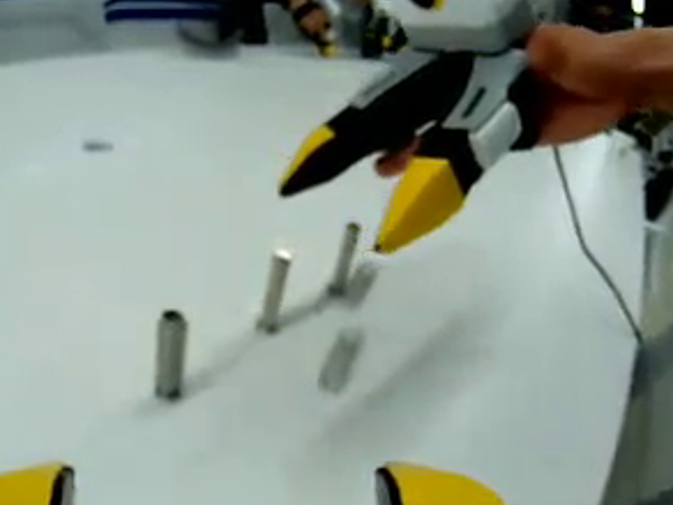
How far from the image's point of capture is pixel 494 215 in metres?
0.594

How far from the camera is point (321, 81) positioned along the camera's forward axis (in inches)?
42.34

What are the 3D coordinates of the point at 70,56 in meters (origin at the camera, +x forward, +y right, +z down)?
(0.955, -0.602, -0.468)

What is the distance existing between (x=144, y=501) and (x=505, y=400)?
240 mm

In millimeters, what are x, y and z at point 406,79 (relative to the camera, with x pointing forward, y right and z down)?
(275, 45, -100)

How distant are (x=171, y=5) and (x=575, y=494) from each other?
267.9 cm

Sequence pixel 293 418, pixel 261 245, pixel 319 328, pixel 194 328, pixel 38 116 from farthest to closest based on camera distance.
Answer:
pixel 38 116
pixel 261 245
pixel 319 328
pixel 194 328
pixel 293 418

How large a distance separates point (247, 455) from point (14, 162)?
422 millimetres

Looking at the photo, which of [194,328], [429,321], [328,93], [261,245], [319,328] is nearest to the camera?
[194,328]

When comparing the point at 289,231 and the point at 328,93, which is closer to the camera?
the point at 289,231

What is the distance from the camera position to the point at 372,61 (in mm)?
1602

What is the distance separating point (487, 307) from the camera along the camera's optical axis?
16.12 inches

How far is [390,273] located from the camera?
421mm

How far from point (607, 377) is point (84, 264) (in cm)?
43.5

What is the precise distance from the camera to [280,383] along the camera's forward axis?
284mm

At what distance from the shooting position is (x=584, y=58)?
24.4 centimetres

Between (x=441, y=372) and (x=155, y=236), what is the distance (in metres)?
0.251

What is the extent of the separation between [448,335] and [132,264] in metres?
0.247

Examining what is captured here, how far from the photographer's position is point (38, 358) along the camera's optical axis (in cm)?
24.4

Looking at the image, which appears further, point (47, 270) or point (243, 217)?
point (243, 217)

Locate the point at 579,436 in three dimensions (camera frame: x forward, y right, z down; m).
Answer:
(0.299, 0.178, 0.126)

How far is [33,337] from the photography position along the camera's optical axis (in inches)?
10.09

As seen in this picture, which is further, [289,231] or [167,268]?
[289,231]
